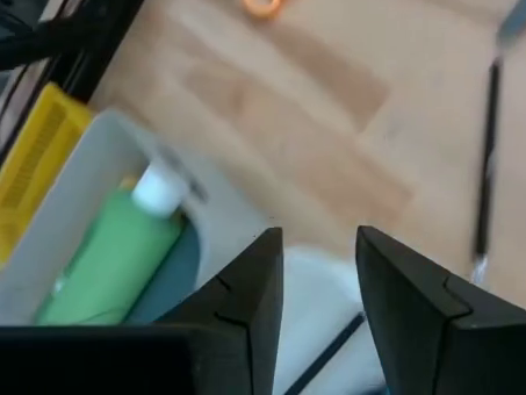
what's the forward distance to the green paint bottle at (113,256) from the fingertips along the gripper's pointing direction About 9.2 centimetres, forward only.
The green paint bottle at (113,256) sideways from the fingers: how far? From here, 11.2 centimetres left.
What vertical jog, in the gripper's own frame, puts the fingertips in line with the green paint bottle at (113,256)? It's 5.8 centimetres down.
